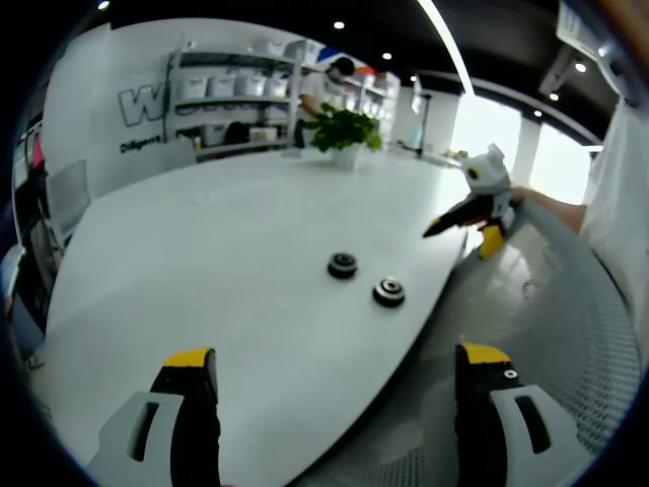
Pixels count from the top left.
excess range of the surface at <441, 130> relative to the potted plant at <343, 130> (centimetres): 321.6
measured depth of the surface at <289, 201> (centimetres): 53.1
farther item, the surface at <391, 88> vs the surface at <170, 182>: surface at <391, 88>
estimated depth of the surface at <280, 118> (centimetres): 261.0
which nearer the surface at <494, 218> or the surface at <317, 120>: surface at <494, 218>
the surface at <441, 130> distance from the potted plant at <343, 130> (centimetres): 469.1
